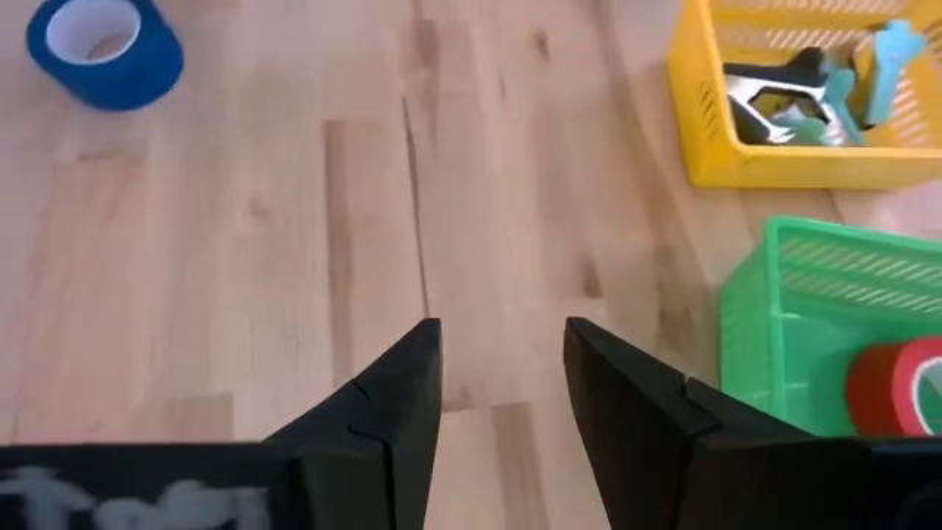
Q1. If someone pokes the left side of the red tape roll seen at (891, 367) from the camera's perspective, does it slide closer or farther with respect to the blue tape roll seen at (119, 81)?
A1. farther

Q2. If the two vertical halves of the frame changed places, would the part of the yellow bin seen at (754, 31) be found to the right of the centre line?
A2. no

